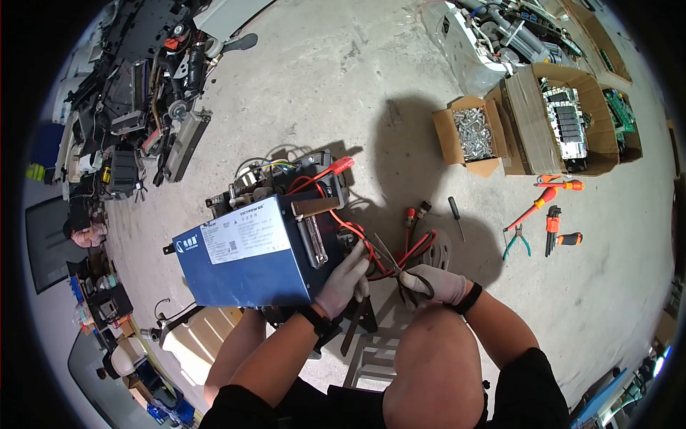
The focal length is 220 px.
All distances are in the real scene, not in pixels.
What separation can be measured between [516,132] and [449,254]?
382mm

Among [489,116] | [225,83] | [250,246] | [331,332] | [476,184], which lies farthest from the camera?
[225,83]

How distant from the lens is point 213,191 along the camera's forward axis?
763 millimetres

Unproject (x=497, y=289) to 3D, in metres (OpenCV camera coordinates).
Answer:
(0.482, 0.206, 0.617)

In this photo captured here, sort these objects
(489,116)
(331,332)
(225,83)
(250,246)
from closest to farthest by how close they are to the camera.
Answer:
(250,246), (331,332), (489,116), (225,83)

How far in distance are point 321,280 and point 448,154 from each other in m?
0.45

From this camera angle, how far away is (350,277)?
392 millimetres

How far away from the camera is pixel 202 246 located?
1.182 feet

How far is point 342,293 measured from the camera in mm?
379

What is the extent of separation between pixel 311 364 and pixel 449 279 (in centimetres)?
79.6

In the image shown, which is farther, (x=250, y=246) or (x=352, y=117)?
(x=352, y=117)

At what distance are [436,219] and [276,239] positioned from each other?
18.10 inches

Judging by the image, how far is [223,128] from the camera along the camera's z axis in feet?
2.26

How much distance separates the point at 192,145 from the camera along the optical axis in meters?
0.70

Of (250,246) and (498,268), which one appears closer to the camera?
(250,246)

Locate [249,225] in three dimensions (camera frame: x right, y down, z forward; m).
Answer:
(-0.169, -0.006, 0.319)

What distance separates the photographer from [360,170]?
0.63 m

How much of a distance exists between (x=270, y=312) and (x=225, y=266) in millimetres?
162

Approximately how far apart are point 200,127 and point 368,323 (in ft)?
3.17

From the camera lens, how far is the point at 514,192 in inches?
21.40

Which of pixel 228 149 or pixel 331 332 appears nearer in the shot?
pixel 331 332

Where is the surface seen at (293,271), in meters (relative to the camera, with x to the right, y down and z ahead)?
(-0.094, 0.064, 0.320)

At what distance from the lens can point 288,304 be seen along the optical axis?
13.59 inches
